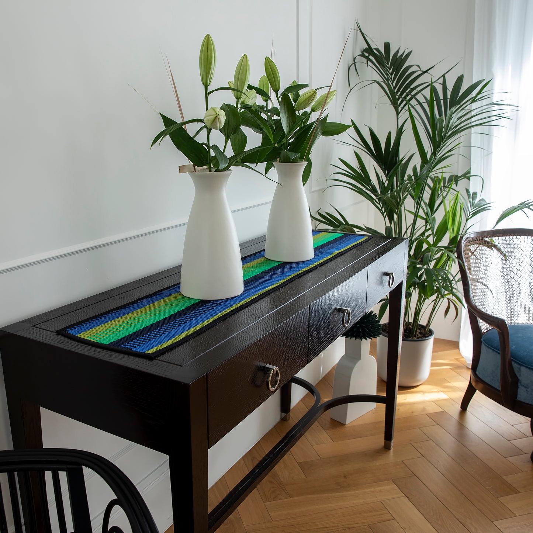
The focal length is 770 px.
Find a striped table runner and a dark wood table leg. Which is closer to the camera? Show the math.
Striped table runner: pixel (193, 314), depth ≈ 199.2 cm
Dark wood table leg: pixel (393, 357), depth ≈ 291.2 cm
Compare the depths: 199.2 < 291.2
Closer: striped table runner
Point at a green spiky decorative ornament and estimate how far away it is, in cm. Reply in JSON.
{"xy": [365, 328], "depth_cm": 307.8}
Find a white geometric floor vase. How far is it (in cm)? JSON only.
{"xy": [354, 380], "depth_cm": 314.0}
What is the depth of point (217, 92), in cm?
254.9
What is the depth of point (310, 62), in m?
3.084
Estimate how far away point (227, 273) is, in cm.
207.2
